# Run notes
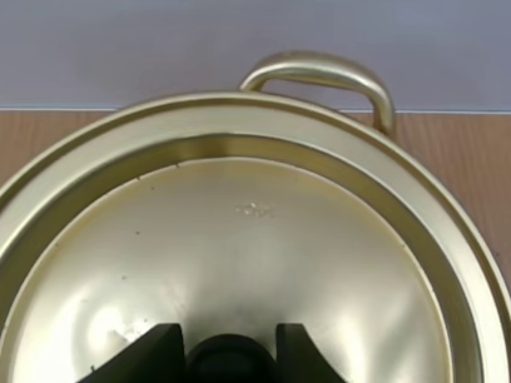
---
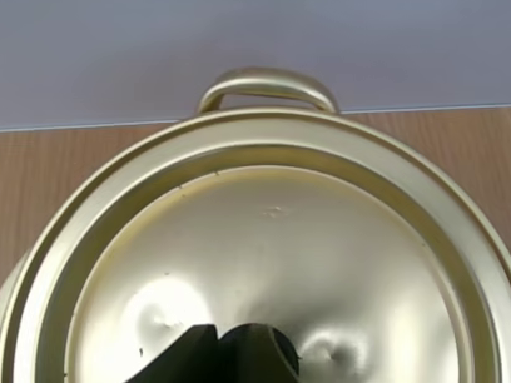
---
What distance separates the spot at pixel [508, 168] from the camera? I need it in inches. Around 9.7 inches.
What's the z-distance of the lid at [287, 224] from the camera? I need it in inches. Its depth is about 5.7 inches.
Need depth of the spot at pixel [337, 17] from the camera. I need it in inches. It's about 7.2 inches away.
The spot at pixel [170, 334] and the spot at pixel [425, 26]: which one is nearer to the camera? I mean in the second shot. The spot at pixel [170, 334] is nearer.
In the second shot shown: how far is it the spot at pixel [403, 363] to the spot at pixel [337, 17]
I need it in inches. Looks like 4.9 inches.
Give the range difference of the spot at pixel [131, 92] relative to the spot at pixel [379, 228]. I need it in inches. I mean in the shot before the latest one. 3.0 inches behind.
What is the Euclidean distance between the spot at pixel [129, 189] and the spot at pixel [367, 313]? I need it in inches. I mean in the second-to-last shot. The distance is about 3.1 inches.
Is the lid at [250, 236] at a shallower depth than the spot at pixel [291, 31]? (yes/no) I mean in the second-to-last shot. Yes.
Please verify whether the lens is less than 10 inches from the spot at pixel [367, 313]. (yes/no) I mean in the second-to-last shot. Yes.
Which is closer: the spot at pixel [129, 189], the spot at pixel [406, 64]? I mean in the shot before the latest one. The spot at pixel [129, 189] is in front.
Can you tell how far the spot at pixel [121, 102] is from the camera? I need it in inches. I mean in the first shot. About 9.0 inches from the camera.
